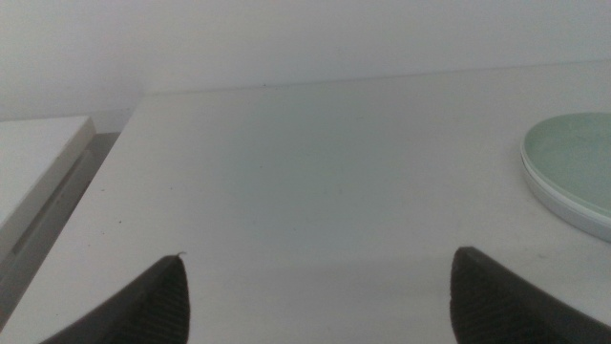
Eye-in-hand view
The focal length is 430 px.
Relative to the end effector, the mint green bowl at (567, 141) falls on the right.
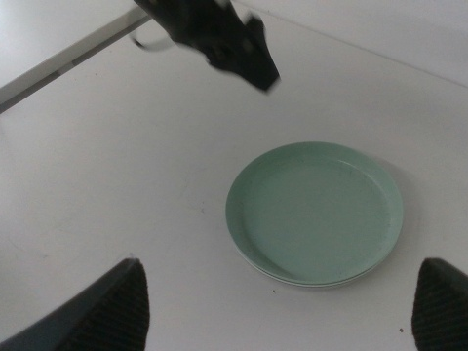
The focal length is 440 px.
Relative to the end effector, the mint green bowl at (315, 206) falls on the right.
